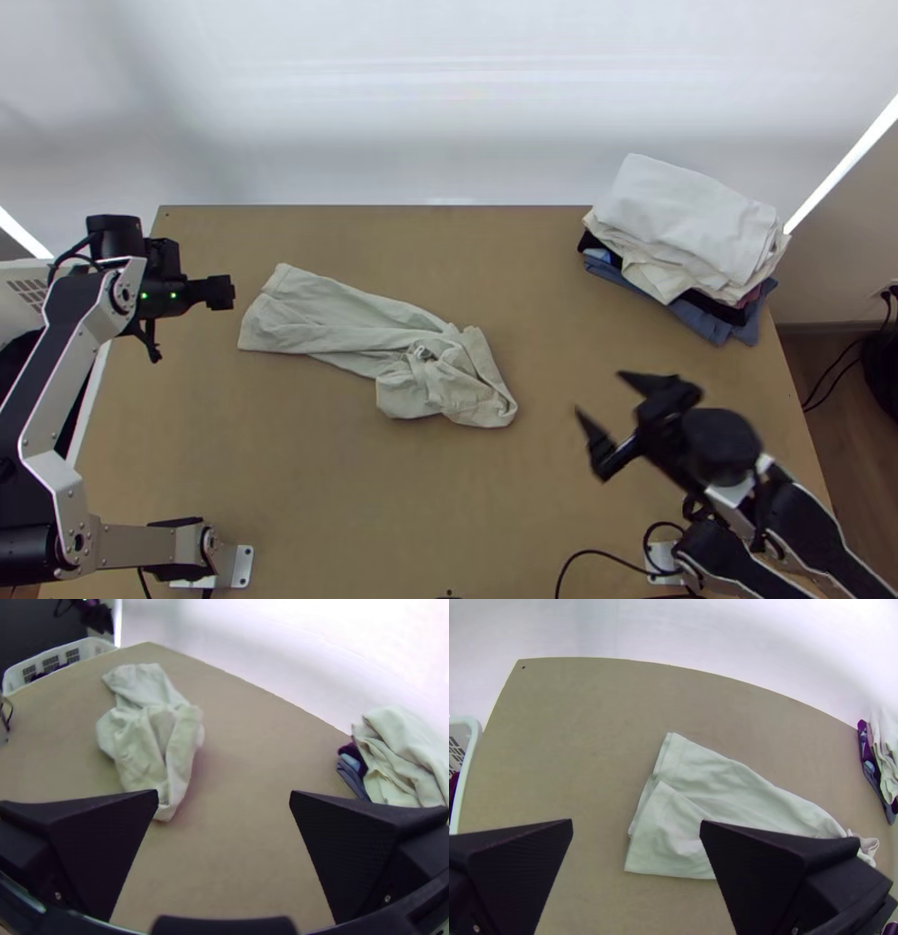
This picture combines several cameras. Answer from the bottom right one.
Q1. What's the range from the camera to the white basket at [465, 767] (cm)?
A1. 20.4 centimeters

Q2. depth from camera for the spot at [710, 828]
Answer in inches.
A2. 3.9 inches

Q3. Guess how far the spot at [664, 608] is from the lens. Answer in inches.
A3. 11.7 inches

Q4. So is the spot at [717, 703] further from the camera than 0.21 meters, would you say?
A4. yes

